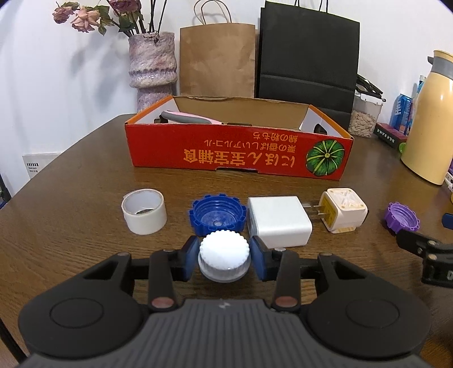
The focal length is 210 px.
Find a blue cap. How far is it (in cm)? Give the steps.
Pixel: (217, 216)
Endpoints: (189, 217), (246, 211)
Apparent size = √((246 − 189)² + (217 − 211)²) = 57 px
Actual size ≈ 5.3 cm
Depth = focal length × actual size / apparent size = 210 × 5.3 / 57 = 19.5 cm
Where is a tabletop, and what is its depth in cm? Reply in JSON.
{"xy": [70, 175], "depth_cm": 28.4}
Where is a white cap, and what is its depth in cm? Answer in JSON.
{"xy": [224, 260], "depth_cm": 13.3}
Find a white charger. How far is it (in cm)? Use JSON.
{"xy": [278, 222], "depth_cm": 17.5}
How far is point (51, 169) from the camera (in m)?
0.303
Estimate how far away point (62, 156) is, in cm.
34.5
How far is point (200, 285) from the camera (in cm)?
15.5
